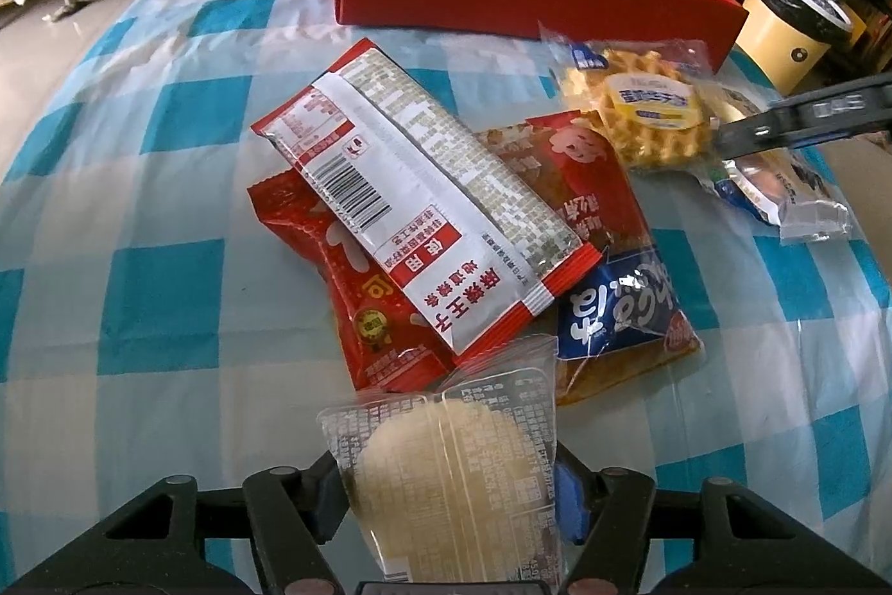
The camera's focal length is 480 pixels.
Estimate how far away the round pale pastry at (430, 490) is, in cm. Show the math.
True size ~ 4.8 cm
Edge pixels: (354, 492), (545, 488)
Size in the image = sqrt((545 - 354)**2 + (492 - 488)**2) = 191 px
Depth = focal length * true size / size in the image = 480 * 4.8 / 191 = 12.1 cm
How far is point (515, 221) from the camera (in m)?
0.157
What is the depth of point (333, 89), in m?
0.167
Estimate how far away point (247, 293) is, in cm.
17.4
